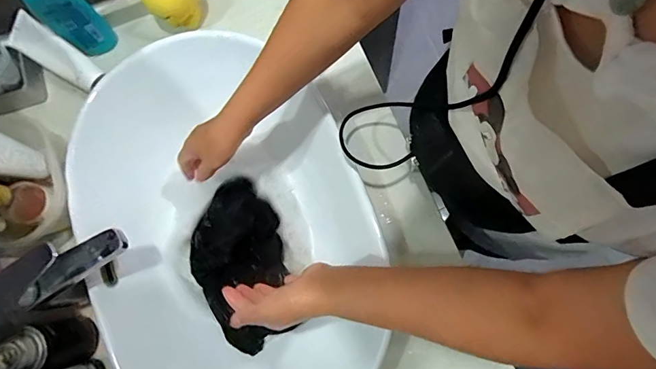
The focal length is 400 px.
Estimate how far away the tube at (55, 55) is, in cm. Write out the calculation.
Edges: (12, 25), (95, 85)
Real span ≈ 15.6 cm
Span in the image = sqrt((95 - 12)^2 + (85 - 25)^2) = 102 px
Depth = focal length * real span / span in the image = 400 * 15.6 / 102 = 61.2 cm
